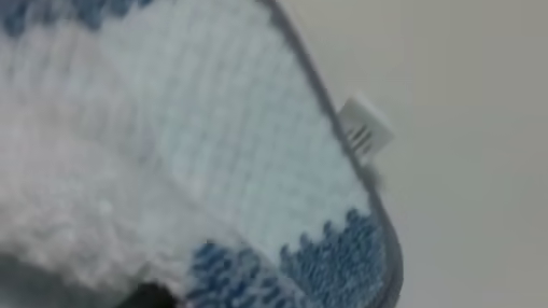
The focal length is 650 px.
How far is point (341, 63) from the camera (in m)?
0.233
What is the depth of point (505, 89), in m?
0.261
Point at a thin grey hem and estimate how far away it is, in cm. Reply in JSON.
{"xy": [312, 82], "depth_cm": 21.7}
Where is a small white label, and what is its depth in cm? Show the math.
Pixel: (363, 130)
Endpoints: (345, 103), (380, 150)
Size in the image = sqrt((380 - 345)^2 + (150 - 103)^2) = 59 px
Actual size: about 2.0 cm
Distance from the camera = focal length * actual size / size in the image = 650 * 2.0 / 59 = 22.0 cm
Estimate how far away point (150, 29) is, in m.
0.200
